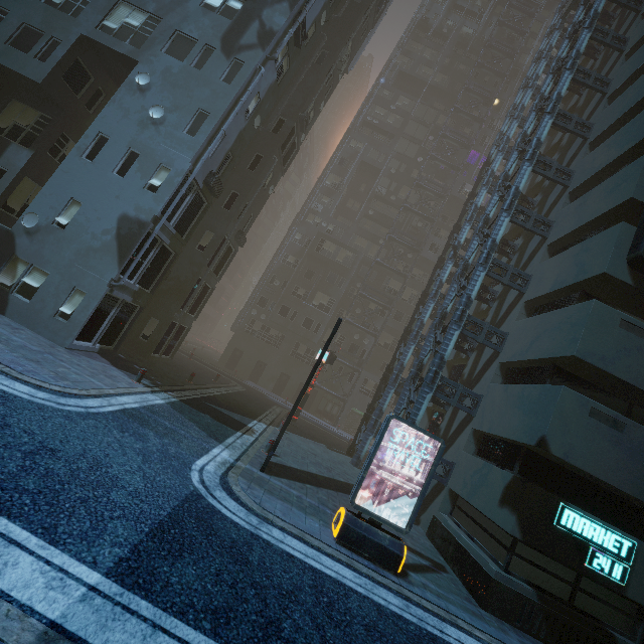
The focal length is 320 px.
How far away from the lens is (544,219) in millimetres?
15117

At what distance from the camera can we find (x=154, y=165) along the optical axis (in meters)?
13.3

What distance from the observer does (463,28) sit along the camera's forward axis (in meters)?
46.1

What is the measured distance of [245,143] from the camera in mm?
16625

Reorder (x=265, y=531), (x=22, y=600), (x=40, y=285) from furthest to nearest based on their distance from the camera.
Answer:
(x=40, y=285) > (x=265, y=531) > (x=22, y=600)

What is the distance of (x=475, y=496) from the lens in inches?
429

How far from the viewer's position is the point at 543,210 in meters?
16.8

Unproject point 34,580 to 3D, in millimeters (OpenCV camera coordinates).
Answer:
(-3062, 2751, 3432)

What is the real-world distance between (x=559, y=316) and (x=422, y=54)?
50517 millimetres

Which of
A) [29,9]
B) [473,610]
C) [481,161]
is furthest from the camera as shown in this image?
[481,161]

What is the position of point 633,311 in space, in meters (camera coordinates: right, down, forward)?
(10.98, -0.37, 11.35)

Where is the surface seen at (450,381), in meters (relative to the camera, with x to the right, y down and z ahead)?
(5.43, 2.53, 13.62)

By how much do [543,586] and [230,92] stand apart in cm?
2076

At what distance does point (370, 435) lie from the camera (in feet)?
62.0

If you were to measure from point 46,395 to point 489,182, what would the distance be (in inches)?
1014

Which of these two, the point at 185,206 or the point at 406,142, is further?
the point at 406,142

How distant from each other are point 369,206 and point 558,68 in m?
24.4

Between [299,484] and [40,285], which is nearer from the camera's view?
[299,484]

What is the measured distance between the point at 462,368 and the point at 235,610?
16687mm

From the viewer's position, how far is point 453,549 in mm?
10531

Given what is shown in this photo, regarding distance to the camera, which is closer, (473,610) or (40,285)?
(473,610)

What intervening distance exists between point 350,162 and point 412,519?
42084 millimetres

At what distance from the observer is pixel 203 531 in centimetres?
570
